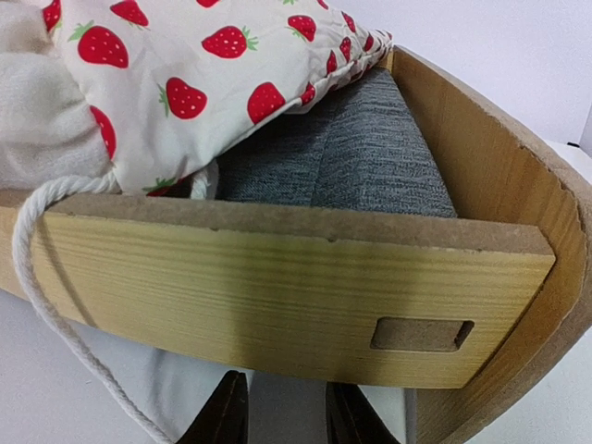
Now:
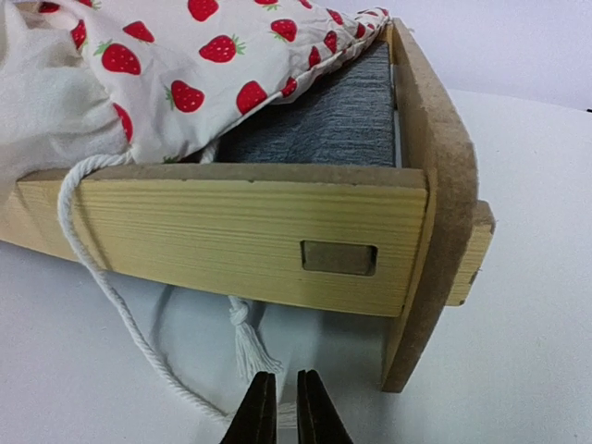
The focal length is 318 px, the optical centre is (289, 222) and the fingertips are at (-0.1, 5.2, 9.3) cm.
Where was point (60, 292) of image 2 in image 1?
[36, 337]
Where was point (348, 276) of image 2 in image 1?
[425, 353]
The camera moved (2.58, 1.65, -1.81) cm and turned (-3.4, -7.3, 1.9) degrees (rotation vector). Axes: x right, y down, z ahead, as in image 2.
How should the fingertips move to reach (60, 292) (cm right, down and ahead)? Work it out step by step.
Match in image 1: (36, 337)
Lens distortion: too large to triangulate
Depth ≈ 19.3 cm
Right of the camera ≈ -17.2 cm
Down from the camera ≈ 5.3 cm
Offset = (right, down, depth) - fingertips = (-17.2, 5.3, 19.3) - (-0.1, 5.2, 9.3) = (-17.1, 0.1, 10.0) cm
Would closing now pinch that exact spot? no
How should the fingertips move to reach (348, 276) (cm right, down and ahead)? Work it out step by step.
Match in image 1: (425, 353)
Lens distortion: too large to triangulate
Depth ≈ 9.1 cm
Right of the camera = (x - centre x) × depth / focal length = (348 - 289) × 9.1 / 318 = 1.7 cm
Down from the camera = (y - centre y) × depth / focal length = (276 - 222) × 9.1 / 318 = 1.5 cm
Offset = (right, down, depth) - fingertips = (1.7, 1.5, 9.1) - (-0.1, 5.2, 9.3) = (1.8, -3.7, -0.2) cm
Would closing now pinch that exact spot? no
